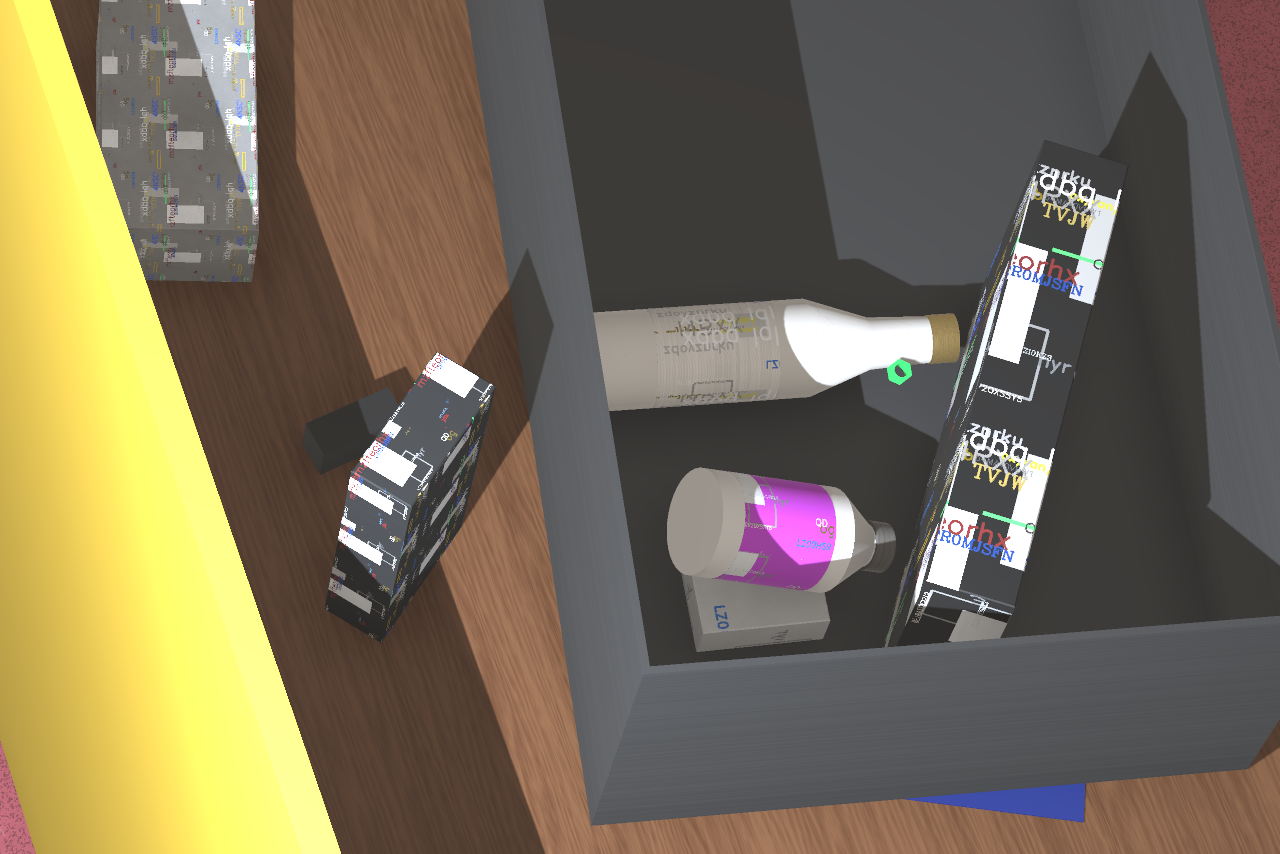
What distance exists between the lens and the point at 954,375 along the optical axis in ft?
9.879

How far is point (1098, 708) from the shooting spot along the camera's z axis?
2.797 meters

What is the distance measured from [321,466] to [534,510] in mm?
131

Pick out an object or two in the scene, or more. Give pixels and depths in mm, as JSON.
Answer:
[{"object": "box", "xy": [182, 133], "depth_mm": 2940}, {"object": "block", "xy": [347, 430], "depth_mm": 2910}]

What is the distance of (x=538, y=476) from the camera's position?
2942 mm

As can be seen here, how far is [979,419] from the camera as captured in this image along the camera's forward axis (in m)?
2.778

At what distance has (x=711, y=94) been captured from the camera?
307.8 cm

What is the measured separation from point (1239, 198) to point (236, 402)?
61.1 cm

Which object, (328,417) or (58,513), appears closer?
(328,417)

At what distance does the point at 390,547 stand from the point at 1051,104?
59.3 cm

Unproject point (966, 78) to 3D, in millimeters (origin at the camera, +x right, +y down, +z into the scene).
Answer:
(208, -222, 3109)

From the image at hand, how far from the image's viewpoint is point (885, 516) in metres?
2.961

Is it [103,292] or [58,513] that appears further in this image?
[58,513]

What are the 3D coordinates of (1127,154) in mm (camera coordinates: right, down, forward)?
(306, -171, 3062)

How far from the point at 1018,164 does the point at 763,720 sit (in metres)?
0.509

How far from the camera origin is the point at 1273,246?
157.65 inches

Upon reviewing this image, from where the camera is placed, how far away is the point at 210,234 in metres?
2.920
